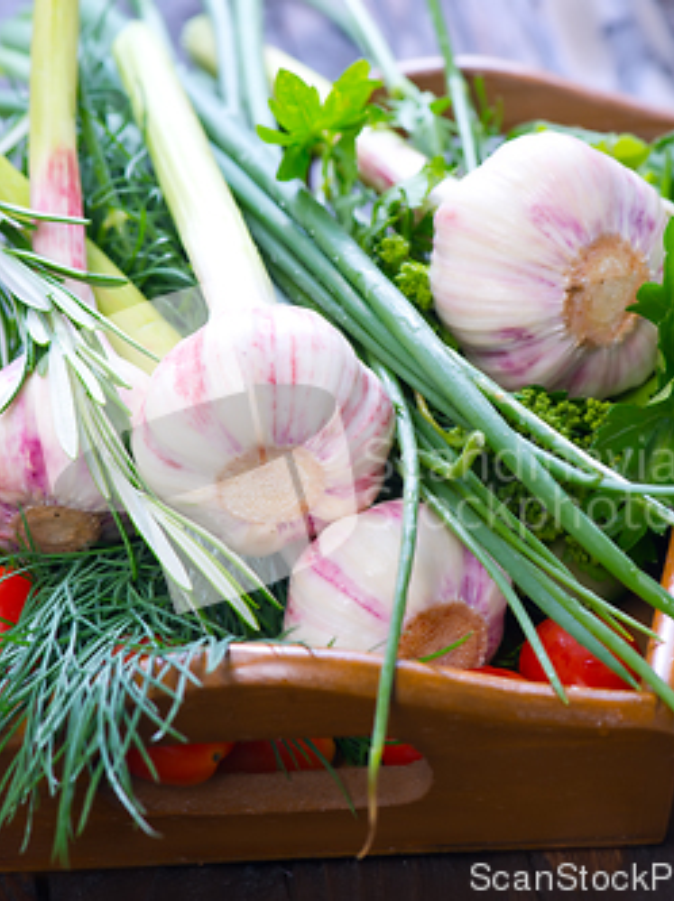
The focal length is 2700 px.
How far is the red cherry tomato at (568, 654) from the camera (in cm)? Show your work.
Edges: (544, 619), (629, 689)
Physical size ≈ 2.5 cm
Size in pixels = √((629 − 544)² + (689 − 619)²) = 110 px
Depth = focal length × physical size / size in pixels = 2700 × 2.5 / 110 = 61.4 cm
